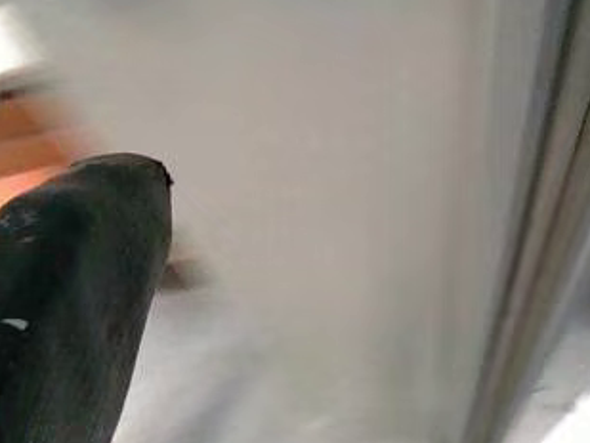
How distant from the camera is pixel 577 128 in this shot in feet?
0.353

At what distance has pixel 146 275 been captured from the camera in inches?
3.70

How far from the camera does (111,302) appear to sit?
8.1cm

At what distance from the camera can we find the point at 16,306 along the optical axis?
6.8 cm

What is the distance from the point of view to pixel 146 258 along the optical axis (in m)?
0.093

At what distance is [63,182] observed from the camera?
0.283 ft
